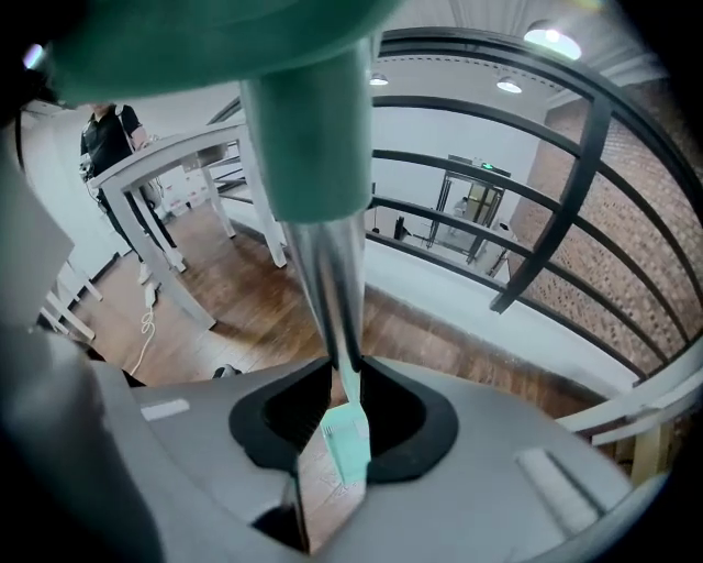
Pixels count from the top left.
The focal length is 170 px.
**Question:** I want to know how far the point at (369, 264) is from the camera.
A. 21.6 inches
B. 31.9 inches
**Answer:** B. 31.9 inches

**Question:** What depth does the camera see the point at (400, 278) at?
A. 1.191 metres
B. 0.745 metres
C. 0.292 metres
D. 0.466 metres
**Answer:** B. 0.745 metres

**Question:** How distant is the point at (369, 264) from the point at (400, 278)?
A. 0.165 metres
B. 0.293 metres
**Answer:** A. 0.165 metres

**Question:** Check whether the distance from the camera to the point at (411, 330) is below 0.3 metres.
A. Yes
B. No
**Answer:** B. No

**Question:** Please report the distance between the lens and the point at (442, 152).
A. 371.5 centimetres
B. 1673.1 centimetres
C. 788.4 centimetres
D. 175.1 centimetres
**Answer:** A. 371.5 centimetres

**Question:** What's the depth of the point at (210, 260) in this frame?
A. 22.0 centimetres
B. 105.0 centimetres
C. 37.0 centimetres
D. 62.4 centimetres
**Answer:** B. 105.0 centimetres

